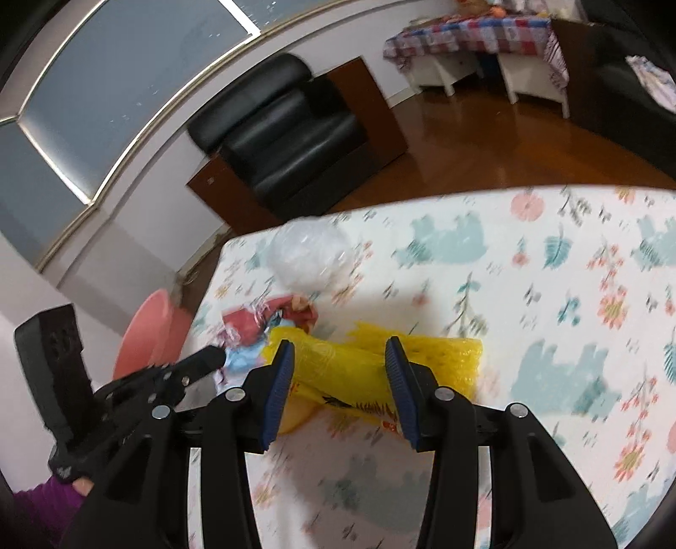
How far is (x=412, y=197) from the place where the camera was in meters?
0.97

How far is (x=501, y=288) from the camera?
0.13 m

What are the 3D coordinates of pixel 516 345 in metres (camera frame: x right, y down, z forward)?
(0.091, 0.034, 0.108)

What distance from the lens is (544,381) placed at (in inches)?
3.51

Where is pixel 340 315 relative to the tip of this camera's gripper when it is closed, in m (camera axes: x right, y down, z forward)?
(0.000, -0.011, 0.052)

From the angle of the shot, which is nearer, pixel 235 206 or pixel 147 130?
pixel 235 206

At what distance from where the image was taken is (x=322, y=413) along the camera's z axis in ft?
0.48

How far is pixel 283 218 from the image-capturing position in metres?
1.11

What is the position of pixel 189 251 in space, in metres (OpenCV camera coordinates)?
(-1.145, -0.204, 1.753)

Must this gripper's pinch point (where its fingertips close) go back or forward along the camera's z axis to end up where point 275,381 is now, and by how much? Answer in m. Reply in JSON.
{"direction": "back", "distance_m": 0.043}

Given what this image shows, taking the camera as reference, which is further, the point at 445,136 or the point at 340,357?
the point at 445,136

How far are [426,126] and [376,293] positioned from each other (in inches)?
57.62

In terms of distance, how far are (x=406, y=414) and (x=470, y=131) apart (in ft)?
4.54

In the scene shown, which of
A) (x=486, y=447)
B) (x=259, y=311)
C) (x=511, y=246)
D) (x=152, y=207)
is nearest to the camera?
(x=486, y=447)

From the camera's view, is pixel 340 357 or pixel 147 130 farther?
pixel 147 130

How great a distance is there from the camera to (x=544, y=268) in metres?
0.12

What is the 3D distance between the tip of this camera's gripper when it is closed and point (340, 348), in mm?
3

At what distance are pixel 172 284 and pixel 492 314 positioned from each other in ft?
6.66

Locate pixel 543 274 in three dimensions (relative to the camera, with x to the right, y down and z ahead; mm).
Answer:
(116, -2, 115)

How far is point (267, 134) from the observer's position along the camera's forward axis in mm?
1215

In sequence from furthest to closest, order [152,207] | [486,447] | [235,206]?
[152,207], [235,206], [486,447]

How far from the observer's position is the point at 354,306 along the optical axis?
17.9cm

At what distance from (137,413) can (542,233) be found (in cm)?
26.6

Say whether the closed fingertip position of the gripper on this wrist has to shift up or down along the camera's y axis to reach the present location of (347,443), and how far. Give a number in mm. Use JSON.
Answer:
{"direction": "down", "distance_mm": 57}

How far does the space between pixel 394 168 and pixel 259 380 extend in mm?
1240

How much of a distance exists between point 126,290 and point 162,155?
2.899 feet

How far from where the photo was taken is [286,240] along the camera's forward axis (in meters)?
0.17
